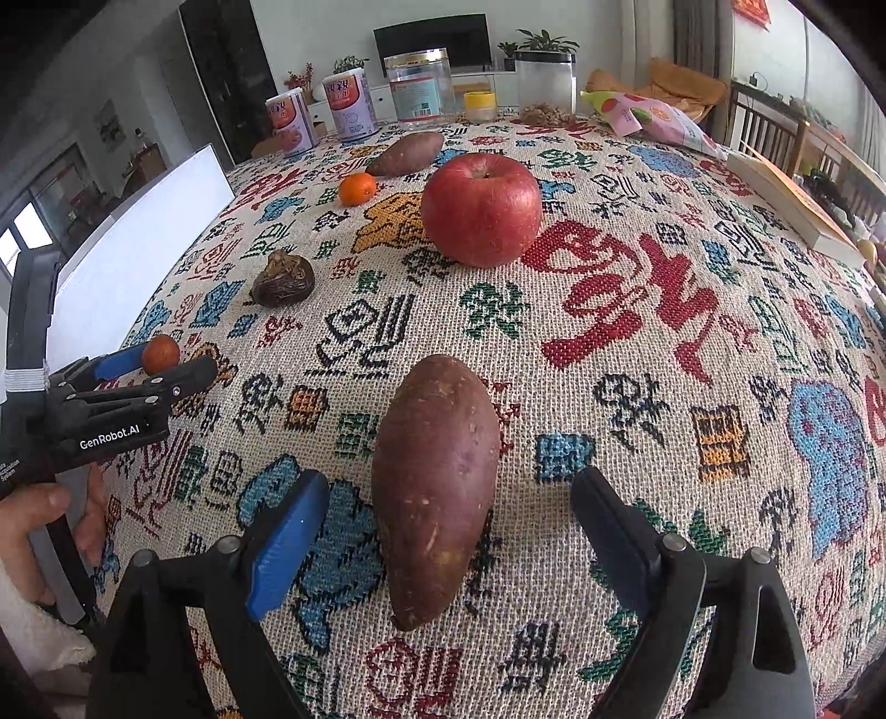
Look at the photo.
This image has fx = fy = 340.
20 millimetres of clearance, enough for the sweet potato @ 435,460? No.
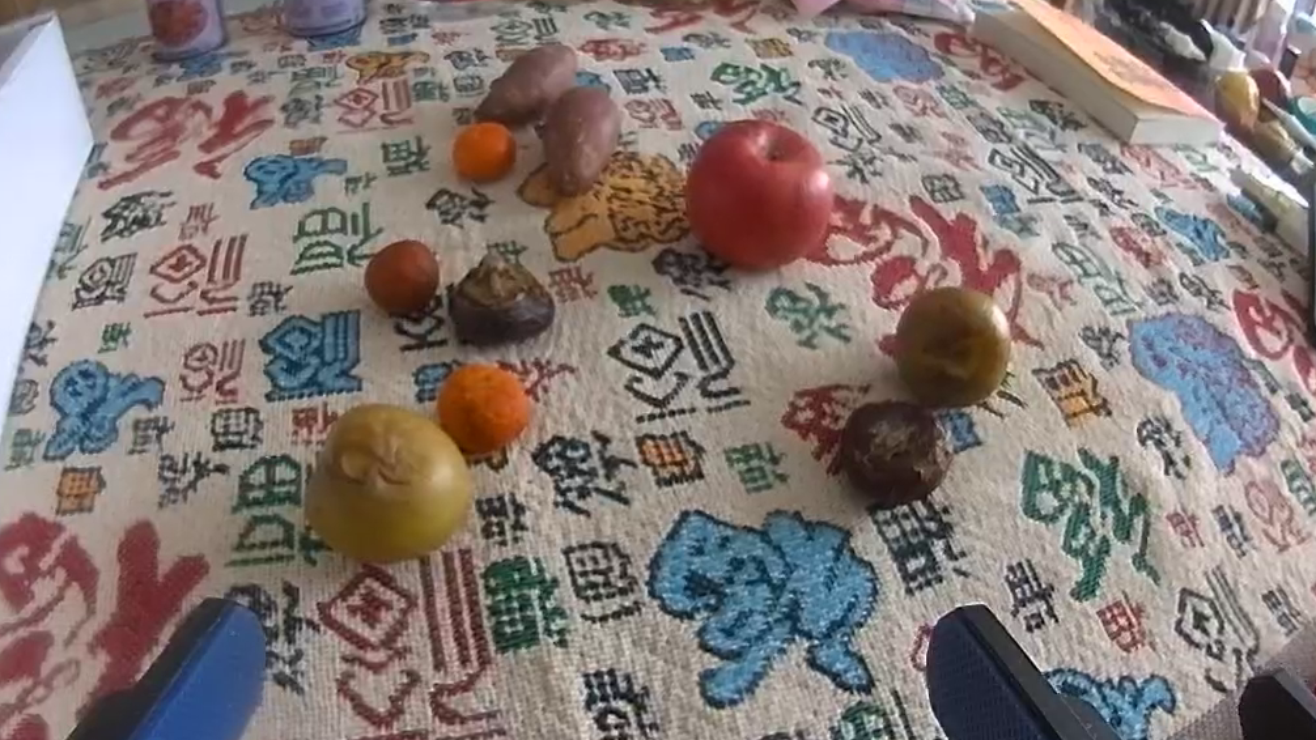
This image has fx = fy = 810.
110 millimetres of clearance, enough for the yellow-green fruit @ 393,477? Yes.
